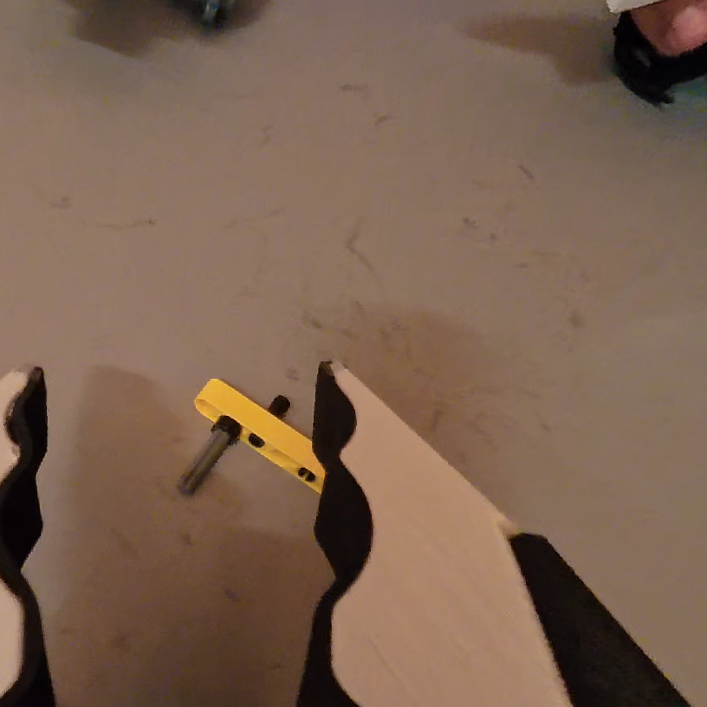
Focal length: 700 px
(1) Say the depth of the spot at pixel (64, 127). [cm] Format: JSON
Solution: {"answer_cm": 22.0}
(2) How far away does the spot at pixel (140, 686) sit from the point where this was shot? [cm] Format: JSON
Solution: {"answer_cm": 14.1}
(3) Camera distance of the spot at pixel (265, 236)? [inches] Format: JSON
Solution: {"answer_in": 9.0}
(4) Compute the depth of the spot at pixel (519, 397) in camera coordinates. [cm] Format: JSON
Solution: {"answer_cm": 23.5}
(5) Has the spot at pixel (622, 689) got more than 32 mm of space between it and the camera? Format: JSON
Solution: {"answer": true}
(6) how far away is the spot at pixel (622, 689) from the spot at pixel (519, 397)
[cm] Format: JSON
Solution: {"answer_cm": 16.0}
